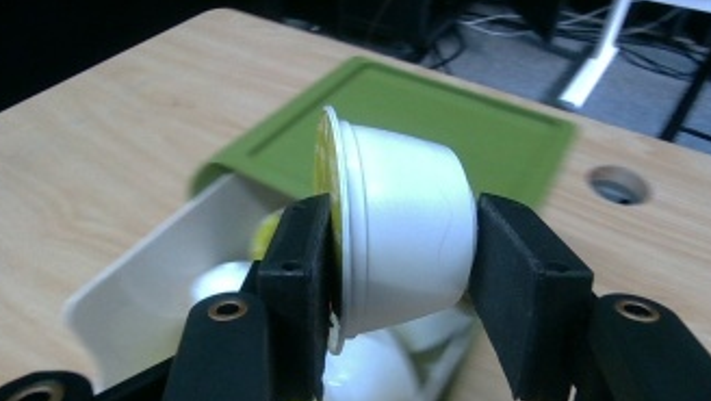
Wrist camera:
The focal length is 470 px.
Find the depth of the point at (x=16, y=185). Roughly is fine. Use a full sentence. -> Relative to the camera, the point at (x=16, y=185) sits at a depth of 0.40 m.
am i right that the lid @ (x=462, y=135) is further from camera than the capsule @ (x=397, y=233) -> yes
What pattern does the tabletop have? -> The tabletop has a light wood-grain pattern.
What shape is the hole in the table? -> Round
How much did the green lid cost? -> I can't tell its price from the photo.
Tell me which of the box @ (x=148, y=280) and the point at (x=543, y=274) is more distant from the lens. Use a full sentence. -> Between the box @ (x=148, y=280) and the point at (x=543, y=274), the more distant from the lens is the box @ (x=148, y=280).
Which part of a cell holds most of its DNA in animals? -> The nucleus
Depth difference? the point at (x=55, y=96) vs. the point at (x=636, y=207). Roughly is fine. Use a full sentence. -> Relative to the camera, the point at (x=55, y=96) is deeper than the point at (x=636, y=207) by 0.13 m.
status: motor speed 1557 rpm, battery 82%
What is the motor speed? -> The motor speed is 1557 rpm.
